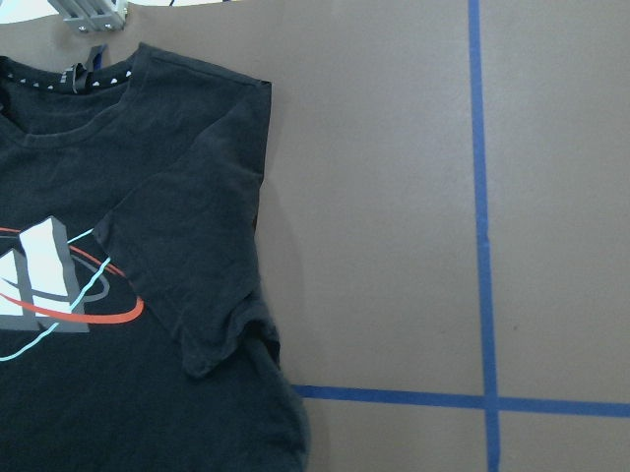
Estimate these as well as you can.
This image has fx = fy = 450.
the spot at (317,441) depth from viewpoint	0.36 m.
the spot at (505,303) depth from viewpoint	0.36 m.
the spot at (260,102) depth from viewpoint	0.45 m.
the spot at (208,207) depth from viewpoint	0.42 m.
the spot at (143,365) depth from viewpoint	0.40 m.
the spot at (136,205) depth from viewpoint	0.44 m.
